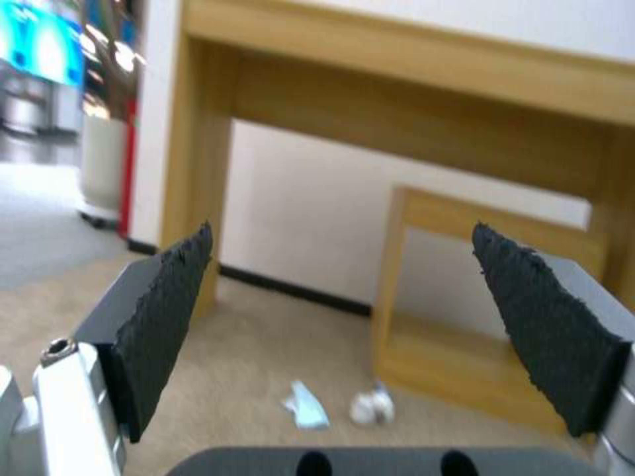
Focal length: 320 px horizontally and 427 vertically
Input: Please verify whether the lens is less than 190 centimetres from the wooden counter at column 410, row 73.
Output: yes
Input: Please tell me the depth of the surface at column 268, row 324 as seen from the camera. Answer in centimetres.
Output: 121.4 centimetres
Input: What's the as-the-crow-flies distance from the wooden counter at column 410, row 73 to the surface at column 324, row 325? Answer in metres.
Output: 0.793 metres
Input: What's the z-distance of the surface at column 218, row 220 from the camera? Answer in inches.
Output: 47.7 inches
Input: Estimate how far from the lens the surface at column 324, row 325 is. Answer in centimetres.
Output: 130.3 centimetres
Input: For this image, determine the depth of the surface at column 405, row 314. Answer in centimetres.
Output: 133.7 centimetres
